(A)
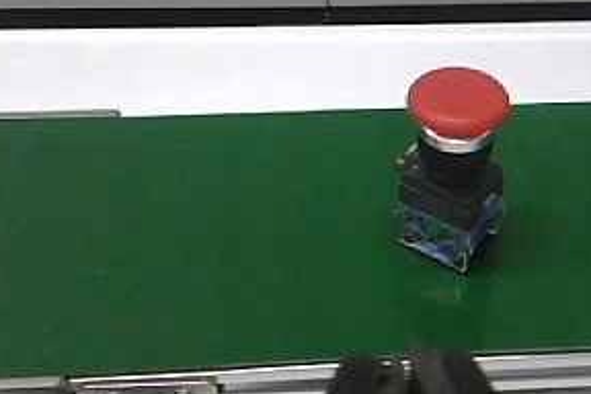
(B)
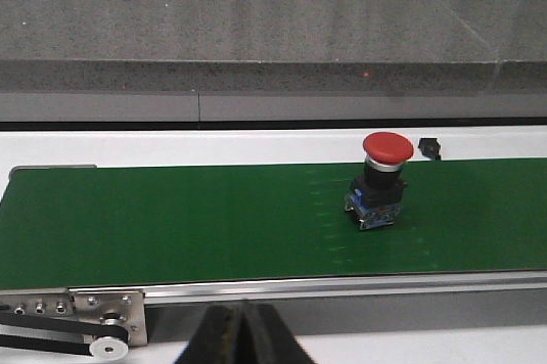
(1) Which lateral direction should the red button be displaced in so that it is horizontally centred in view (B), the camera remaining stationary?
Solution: Left.
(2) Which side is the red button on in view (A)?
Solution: Right.
